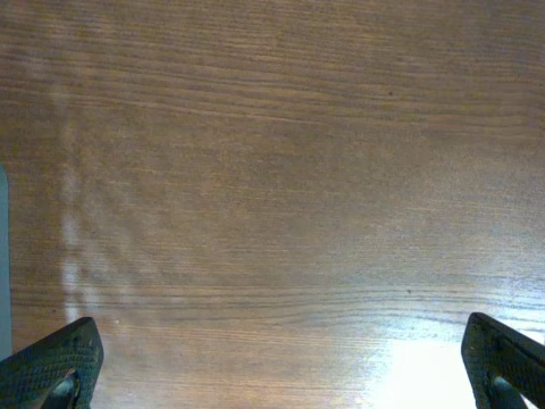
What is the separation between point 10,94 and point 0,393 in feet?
0.92

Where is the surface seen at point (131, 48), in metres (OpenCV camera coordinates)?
(-0.102, -0.112, 0.267)

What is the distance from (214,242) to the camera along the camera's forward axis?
29.9 cm

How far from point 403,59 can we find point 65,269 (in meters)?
0.31

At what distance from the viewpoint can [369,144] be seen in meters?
0.28

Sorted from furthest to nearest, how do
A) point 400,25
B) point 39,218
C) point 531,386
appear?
point 39,218 → point 400,25 → point 531,386

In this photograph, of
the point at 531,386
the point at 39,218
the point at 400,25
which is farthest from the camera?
the point at 39,218

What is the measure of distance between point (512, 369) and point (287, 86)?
9.32 inches

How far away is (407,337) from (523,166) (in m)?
0.17

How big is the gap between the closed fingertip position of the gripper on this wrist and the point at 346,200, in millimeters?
208

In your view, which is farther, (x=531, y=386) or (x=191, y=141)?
(x=191, y=141)

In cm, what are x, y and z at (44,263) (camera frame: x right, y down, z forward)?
(-18.4, 4.7, 30.3)

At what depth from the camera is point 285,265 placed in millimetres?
303

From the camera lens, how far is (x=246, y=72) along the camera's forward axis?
0.27m

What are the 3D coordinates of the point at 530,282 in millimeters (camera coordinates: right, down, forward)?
(223, 67, 308)

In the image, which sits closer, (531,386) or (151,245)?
(531,386)

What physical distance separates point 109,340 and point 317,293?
182 millimetres

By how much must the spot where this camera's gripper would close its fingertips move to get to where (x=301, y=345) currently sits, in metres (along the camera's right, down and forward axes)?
(0.023, 0.089, 0.224)

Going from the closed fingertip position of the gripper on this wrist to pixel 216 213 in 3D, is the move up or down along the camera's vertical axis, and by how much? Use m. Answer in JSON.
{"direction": "up", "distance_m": 0.027}

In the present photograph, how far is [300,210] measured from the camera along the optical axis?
11.56 inches

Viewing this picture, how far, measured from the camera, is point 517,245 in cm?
30.0

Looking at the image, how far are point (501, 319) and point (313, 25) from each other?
0.957 feet

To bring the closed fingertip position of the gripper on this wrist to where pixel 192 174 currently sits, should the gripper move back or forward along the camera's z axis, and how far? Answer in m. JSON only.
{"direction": "forward", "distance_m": 0.192}

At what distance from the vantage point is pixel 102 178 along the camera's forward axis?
0.29 metres

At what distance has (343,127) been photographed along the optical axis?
0.28m

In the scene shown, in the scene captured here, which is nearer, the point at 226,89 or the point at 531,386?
the point at 531,386

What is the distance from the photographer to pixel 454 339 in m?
0.32
